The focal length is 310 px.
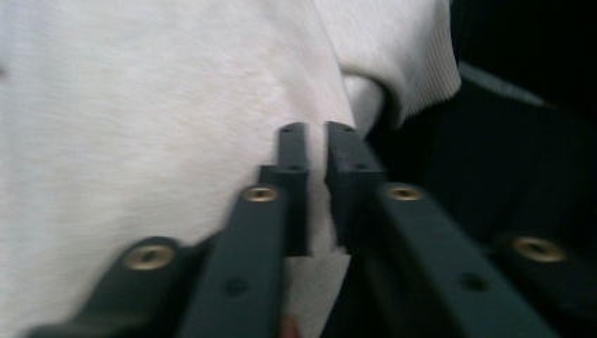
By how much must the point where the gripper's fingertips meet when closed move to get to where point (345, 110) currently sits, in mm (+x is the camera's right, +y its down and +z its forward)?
(16, -21, 26)

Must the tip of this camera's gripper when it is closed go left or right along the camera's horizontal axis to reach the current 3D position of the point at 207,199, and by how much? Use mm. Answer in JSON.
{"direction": "left", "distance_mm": 33}

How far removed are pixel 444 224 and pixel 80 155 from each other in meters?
0.11

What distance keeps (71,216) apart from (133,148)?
0.03 metres

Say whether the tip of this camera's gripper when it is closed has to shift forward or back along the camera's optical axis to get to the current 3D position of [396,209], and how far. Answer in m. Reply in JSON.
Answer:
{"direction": "back", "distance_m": 0.038}

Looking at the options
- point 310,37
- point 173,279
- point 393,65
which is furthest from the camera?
point 393,65

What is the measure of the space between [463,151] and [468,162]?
1.1cm

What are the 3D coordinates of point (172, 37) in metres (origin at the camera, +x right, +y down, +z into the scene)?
(-0.057, -0.060, 0.138)

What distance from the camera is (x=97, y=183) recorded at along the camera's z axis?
3.72 inches

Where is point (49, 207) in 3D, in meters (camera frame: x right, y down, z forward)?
(-0.073, 0.011, 0.089)

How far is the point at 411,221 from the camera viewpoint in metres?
0.07

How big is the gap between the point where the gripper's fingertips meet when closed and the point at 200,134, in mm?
40

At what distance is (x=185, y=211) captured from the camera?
3.67 inches

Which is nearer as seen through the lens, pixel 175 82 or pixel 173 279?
pixel 173 279

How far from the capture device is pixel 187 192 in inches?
3.80

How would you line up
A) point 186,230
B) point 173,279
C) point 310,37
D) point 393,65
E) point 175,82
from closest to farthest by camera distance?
point 173,279
point 186,230
point 175,82
point 310,37
point 393,65

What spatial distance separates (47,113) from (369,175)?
0.11 meters

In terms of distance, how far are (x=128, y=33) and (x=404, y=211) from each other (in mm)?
138

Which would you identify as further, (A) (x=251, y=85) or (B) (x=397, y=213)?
(A) (x=251, y=85)

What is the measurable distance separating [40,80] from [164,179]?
2.49 inches

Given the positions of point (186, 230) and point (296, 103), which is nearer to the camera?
point (186, 230)

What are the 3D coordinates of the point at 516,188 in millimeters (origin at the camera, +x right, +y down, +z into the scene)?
(178, 15, 248)

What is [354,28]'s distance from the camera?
17.0 cm

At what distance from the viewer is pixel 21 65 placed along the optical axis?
11.2 centimetres

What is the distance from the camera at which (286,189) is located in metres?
0.08

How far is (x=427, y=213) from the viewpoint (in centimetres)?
6.8

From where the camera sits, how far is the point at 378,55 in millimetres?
167
